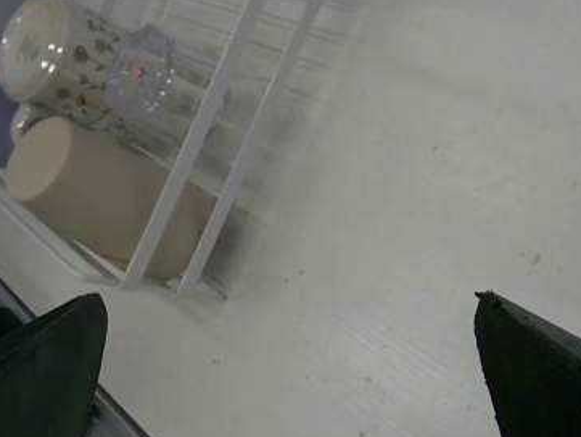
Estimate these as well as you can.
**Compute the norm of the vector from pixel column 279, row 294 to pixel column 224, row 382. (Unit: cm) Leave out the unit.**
8.3

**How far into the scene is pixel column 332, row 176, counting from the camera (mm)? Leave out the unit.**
469

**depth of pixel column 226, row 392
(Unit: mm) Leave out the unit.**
488

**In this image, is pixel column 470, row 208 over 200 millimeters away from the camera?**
yes

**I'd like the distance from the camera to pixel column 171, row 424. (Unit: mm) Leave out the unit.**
512

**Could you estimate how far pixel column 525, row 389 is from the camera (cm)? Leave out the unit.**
11.8

